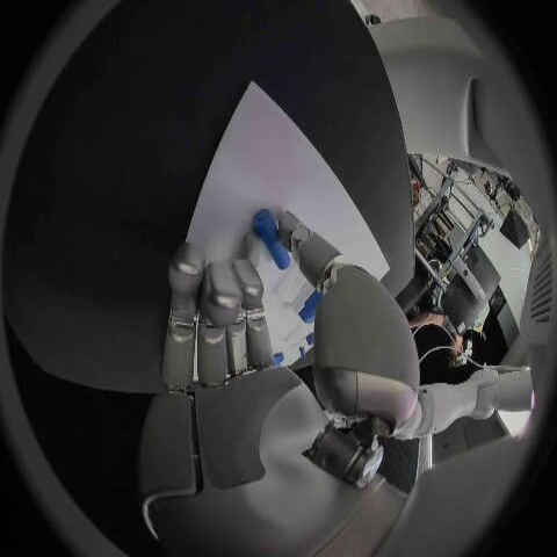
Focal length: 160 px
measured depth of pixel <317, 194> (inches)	4.9
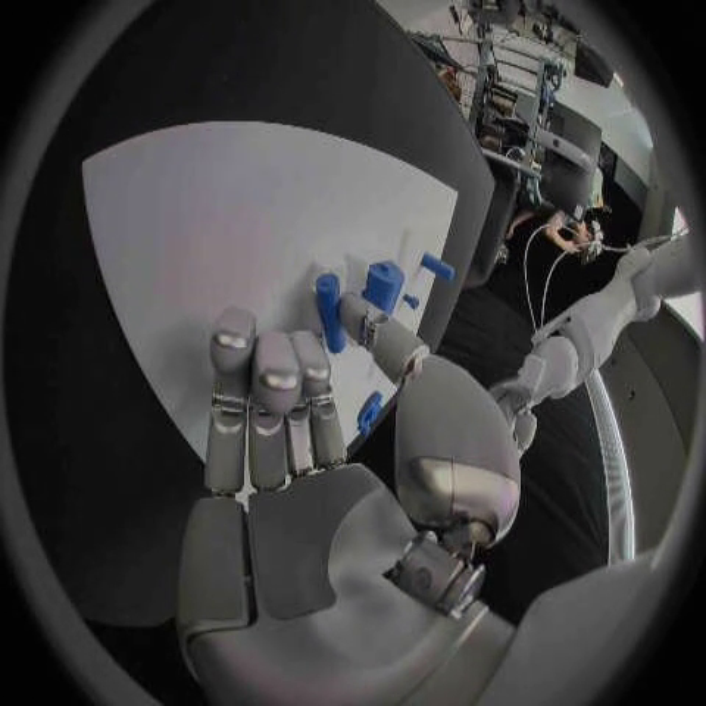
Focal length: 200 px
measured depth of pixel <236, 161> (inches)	2.5
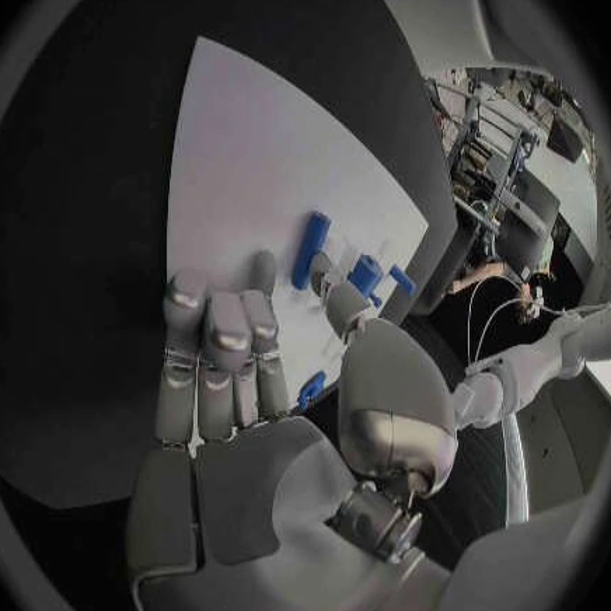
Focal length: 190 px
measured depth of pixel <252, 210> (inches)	4.0
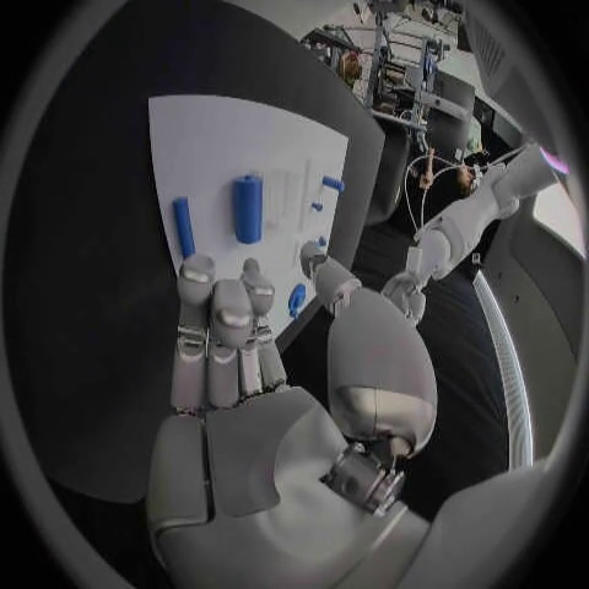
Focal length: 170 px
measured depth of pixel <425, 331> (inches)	40.4
